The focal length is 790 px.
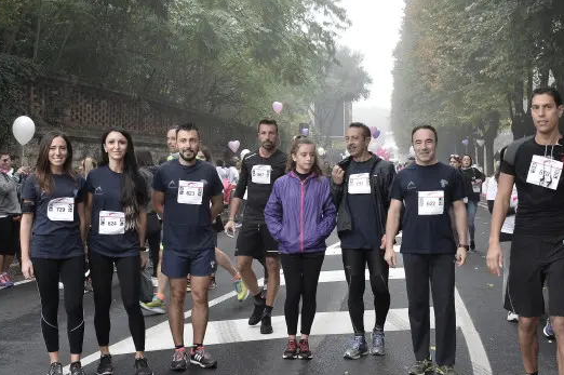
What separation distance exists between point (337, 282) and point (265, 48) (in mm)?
21226

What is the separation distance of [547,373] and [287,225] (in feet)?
7.61

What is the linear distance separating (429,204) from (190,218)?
184 centimetres

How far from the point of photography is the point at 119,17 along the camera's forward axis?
2291 cm

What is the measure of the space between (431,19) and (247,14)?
15.2m

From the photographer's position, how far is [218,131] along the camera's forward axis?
36892 millimetres

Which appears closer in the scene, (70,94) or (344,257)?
(344,257)

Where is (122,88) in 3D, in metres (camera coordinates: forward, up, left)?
(27.25, 3.40, 5.46)

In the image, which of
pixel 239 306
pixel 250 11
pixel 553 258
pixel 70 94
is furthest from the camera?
pixel 250 11

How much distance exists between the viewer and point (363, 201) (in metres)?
6.42

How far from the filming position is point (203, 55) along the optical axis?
1041 inches

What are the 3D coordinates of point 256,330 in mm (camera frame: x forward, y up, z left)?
(7689, -1390, 247)

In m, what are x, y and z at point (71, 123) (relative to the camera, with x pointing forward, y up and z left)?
(22.95, 1.84, 6.06)

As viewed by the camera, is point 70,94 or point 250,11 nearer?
point 70,94

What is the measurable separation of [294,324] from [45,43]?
720 inches

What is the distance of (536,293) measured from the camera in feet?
15.8

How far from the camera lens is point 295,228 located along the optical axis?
649cm

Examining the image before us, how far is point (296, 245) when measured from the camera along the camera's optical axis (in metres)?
6.47

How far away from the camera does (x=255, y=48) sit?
30.5 metres

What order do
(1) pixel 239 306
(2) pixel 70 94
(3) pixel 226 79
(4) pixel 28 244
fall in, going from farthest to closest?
(3) pixel 226 79 → (2) pixel 70 94 → (1) pixel 239 306 → (4) pixel 28 244

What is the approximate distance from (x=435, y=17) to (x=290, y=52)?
8405 millimetres

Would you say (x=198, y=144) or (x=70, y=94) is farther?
(x=70, y=94)

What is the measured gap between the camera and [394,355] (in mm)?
6565
